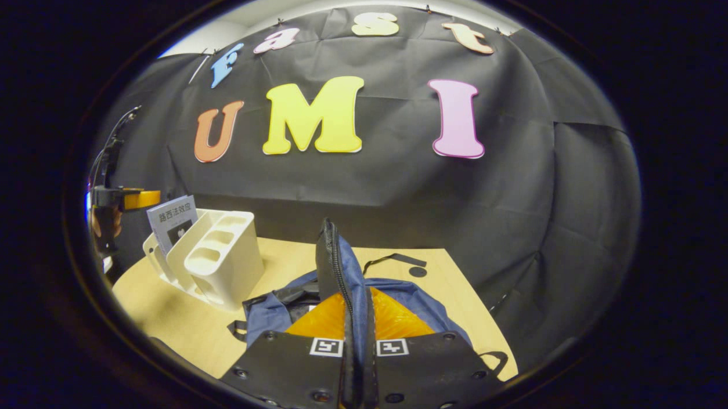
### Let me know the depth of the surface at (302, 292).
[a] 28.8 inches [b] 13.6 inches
[b]

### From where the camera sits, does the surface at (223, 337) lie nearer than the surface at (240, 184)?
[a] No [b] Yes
[b]

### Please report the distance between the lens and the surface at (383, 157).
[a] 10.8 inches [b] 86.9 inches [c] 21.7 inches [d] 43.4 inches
[c]

